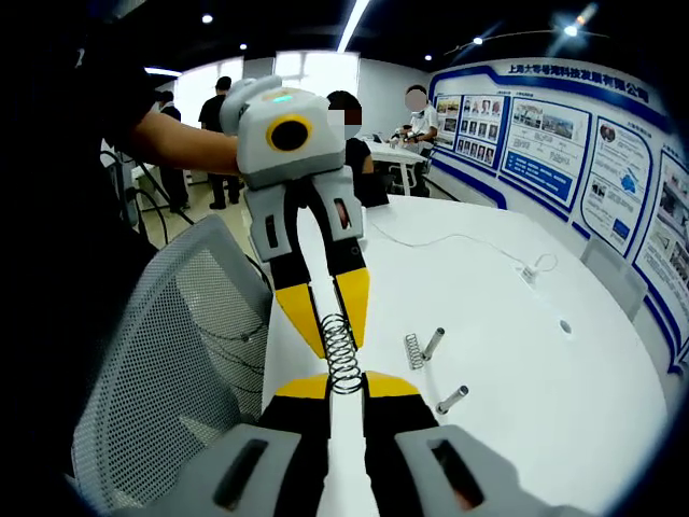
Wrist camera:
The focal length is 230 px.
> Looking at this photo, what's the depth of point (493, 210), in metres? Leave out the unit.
0.879
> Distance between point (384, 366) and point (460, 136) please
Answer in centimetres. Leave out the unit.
392.0
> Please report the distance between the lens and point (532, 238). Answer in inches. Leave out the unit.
27.2
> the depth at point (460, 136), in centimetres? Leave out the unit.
293.6
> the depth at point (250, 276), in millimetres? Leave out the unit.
332
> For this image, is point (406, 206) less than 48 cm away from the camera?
no
